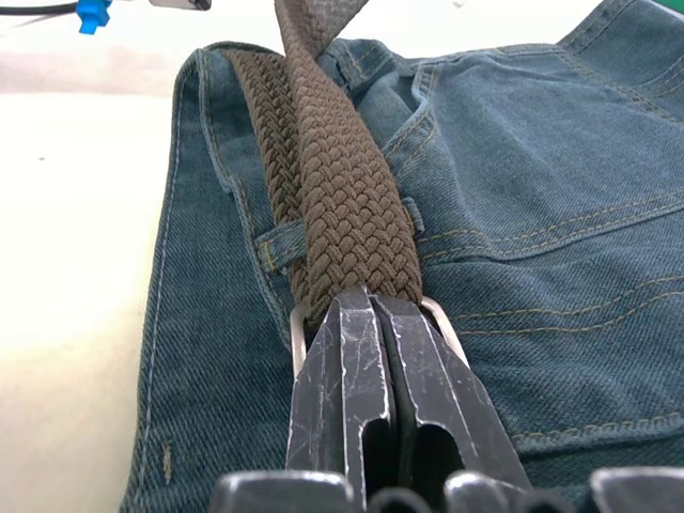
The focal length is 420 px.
is pixel (120, 65) more distant from the lens than the buckle located at (440, 319)

yep

Estimate the distance from the camera to pixel (552, 161).

17.9 cm

Which one is more distant from the lens: pixel (193, 423) or pixel (534, 232)?

pixel (534, 232)

